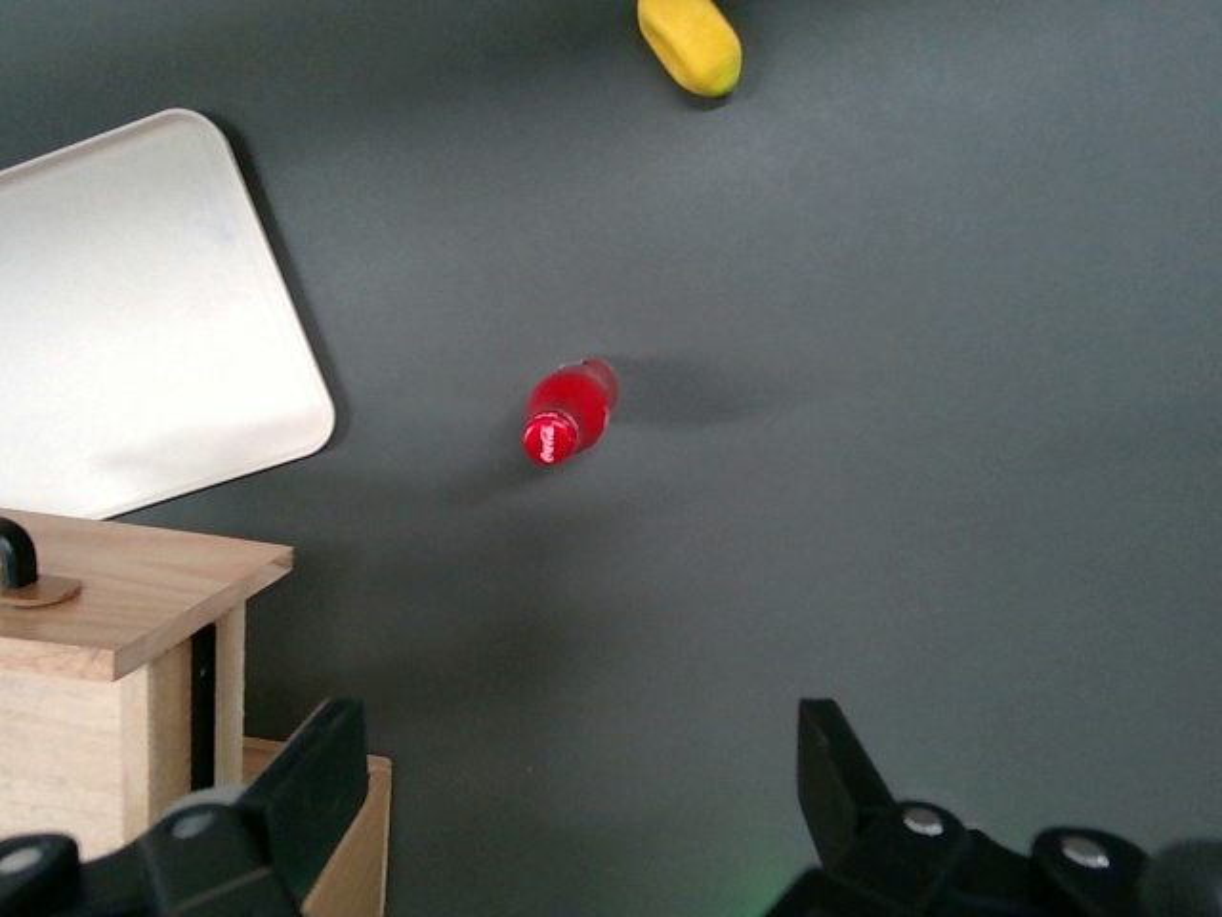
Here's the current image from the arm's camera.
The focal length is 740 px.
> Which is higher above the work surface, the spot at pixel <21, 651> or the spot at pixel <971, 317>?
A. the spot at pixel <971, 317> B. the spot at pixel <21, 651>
B
